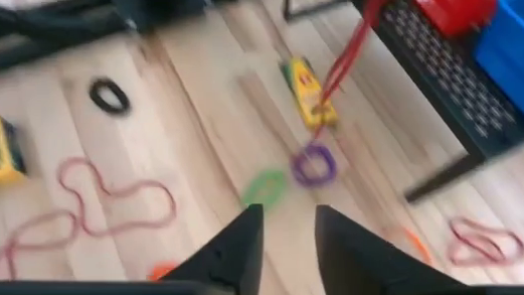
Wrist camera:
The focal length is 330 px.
As seen in the frame, on which horizontal side of the red basket seen at column 458, row 2 are the fingertips?
=> left
would the gripper's fingertips end up short of the red basket seen at column 458, row 2 after going 86 millimeters forward? Answer yes or no.
=> Yes.
